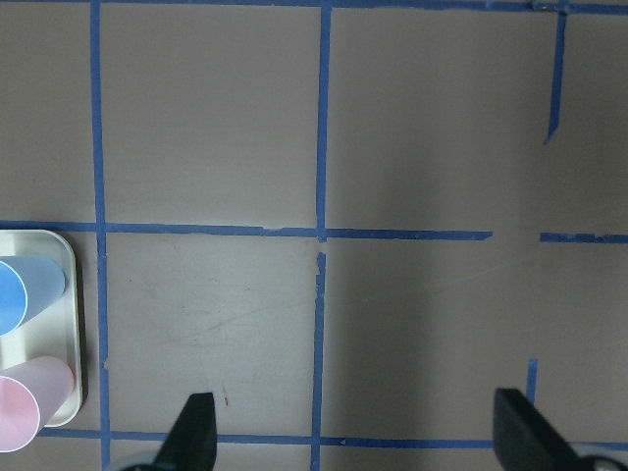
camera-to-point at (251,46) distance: 47.0 cm
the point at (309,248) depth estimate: 49.7 cm
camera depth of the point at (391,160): 48.5 cm
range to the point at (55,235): 48.4 cm
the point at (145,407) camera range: 51.9 cm
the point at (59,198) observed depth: 49.1 cm
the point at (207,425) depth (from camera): 12.2 cm
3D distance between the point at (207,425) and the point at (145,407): 45.6 cm
